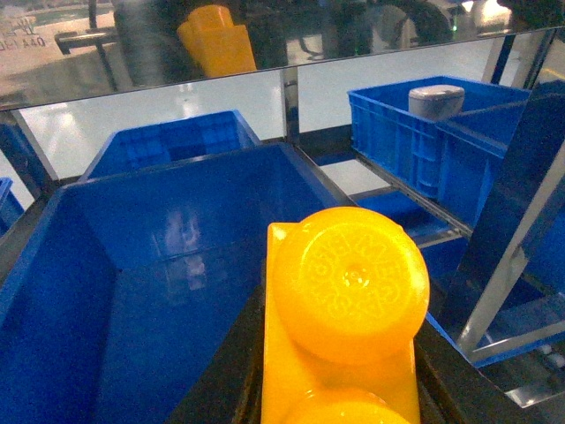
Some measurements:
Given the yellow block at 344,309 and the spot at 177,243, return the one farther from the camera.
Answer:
spot at 177,243
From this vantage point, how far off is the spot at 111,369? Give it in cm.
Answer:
46.4
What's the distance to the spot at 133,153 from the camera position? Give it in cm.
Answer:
95.3
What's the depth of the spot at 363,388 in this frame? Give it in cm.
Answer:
6.8
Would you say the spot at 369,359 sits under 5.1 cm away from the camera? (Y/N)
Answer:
N.
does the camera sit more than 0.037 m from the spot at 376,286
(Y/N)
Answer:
Y.
